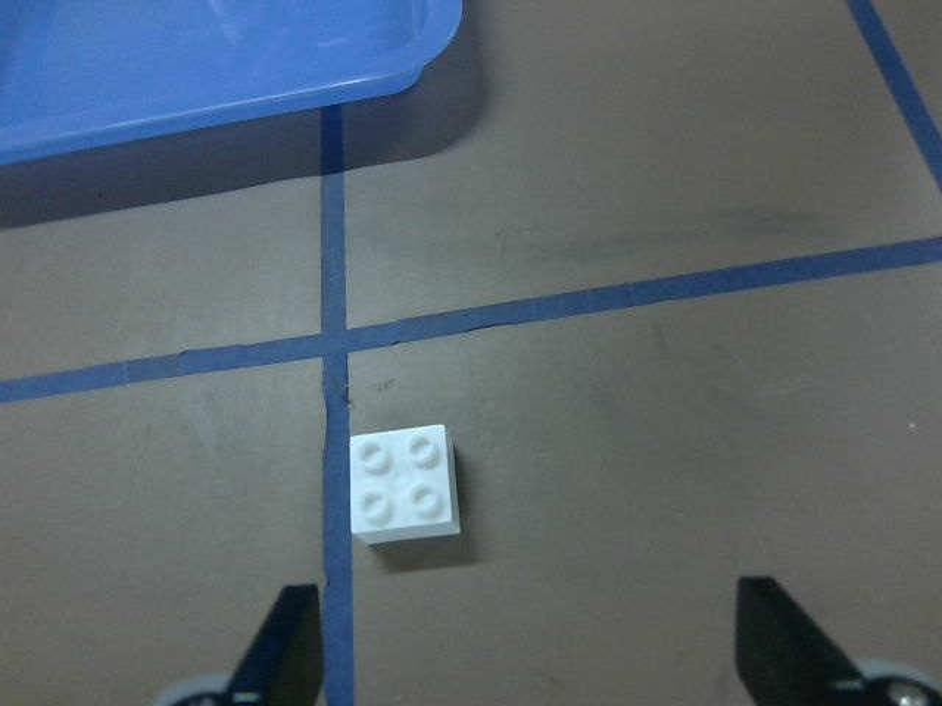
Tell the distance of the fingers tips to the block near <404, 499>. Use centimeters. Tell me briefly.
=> The straight-line distance between the gripper tips and the block near <404, 499> is 6.4 centimeters.
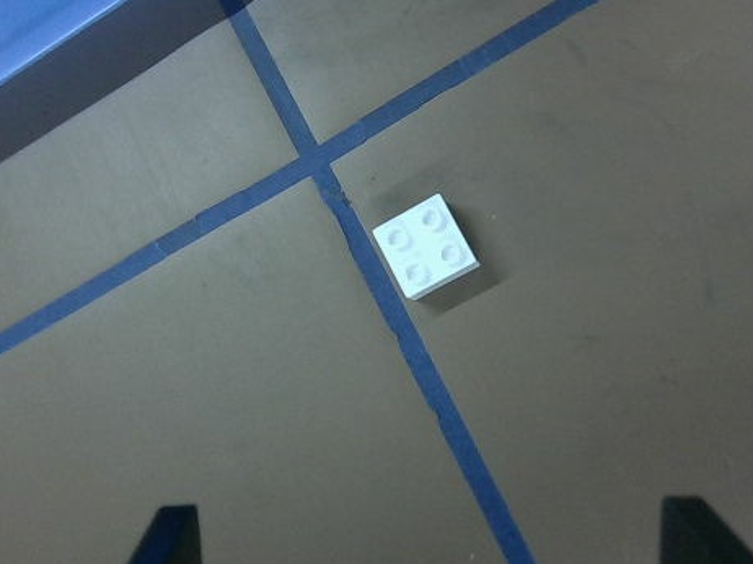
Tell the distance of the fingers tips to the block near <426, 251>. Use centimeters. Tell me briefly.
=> The straight-line distance between the gripper tips and the block near <426, 251> is 15.5 centimeters.
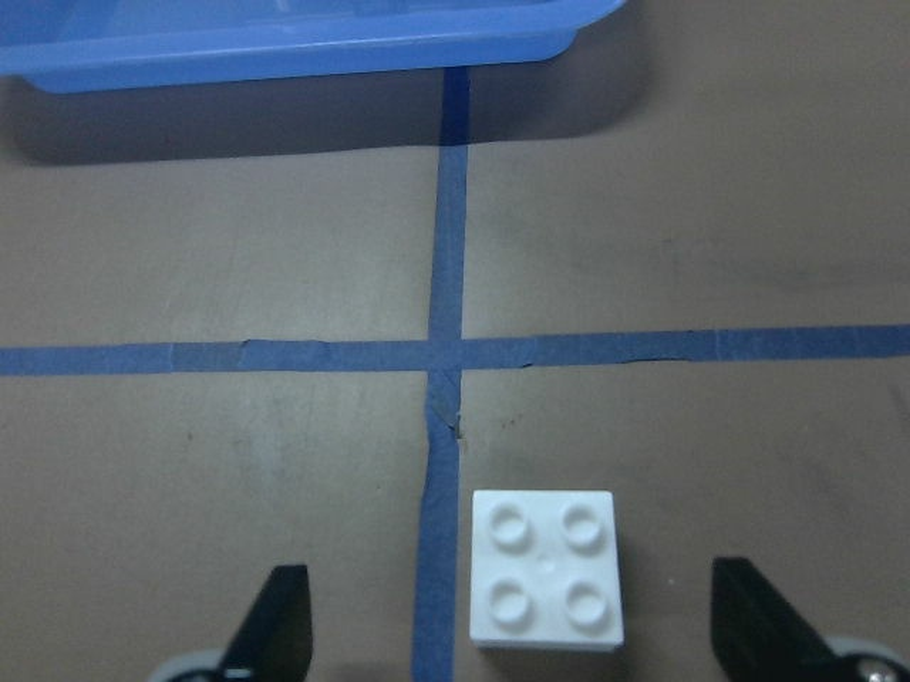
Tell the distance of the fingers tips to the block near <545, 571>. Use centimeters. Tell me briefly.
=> The straight-line distance between the gripper tips and the block near <545, 571> is 2.0 centimeters.
